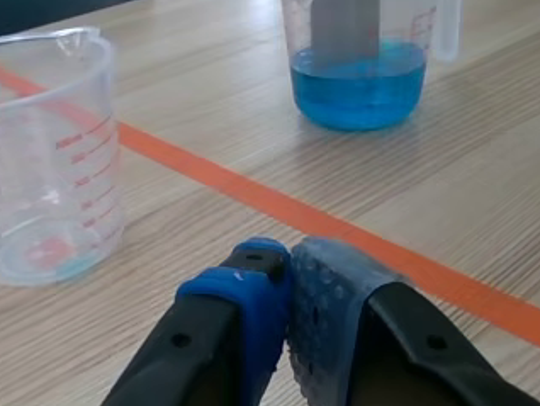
What's the distance to the point at (413, 352) from the camera position (cm)? 8.8 centimeters.
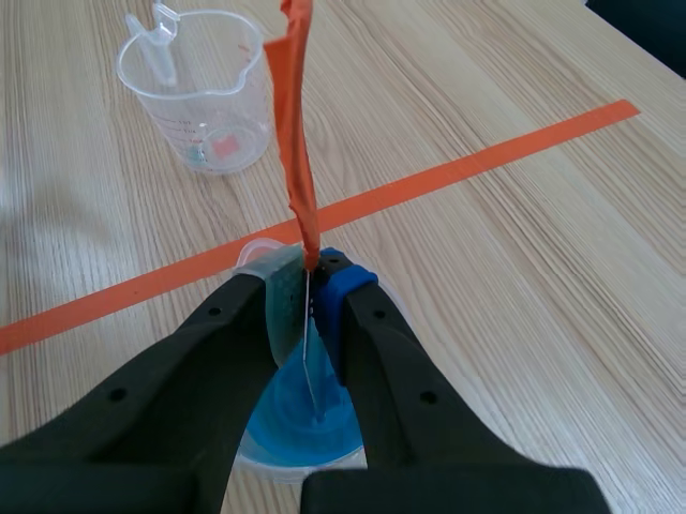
What's the distance to the point at (213, 119) from the camera position (cm)? 26.8 centimeters.
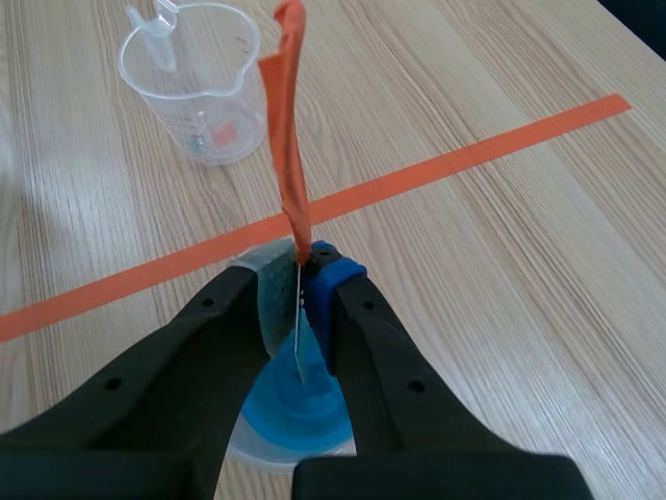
What's the distance to the point at (283, 179) from the camera position (cm)? 10.2 centimeters.
